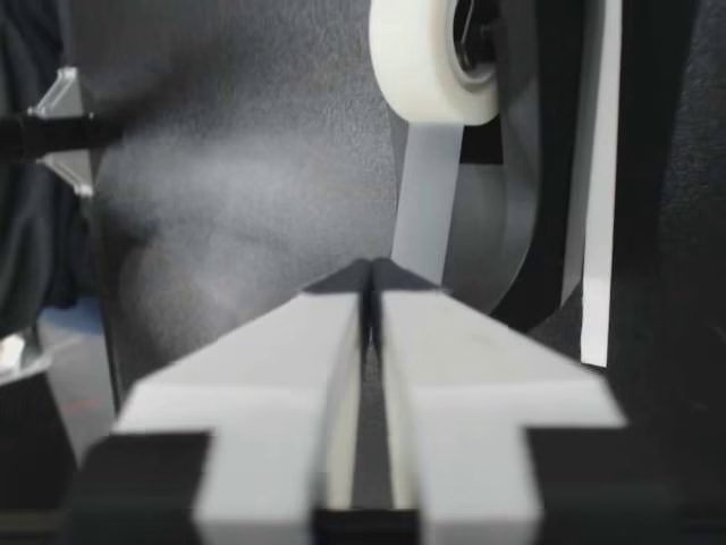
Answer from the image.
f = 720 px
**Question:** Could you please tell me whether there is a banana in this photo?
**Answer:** No, there isn't.

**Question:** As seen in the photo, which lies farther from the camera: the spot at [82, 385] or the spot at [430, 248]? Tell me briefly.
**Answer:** The more distant is the spot at [82, 385].

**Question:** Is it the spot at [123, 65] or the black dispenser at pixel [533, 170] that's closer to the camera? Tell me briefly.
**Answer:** The black dispenser at pixel [533, 170] is closer.

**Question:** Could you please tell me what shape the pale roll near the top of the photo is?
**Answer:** It is round, like a ring with a hole in the middle.

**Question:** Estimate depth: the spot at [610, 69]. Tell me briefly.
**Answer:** It's about 216 mm away.

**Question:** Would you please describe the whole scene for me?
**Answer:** A pair of white and black gripper fingers reaches in from the bottom over a dark, textured surface. Ahead of them is a white roll with a pale strip hanging from it, next to a curved black piece and a narrow white edge. Dark fabric and a black bar with a pale bracket are visible at the left.

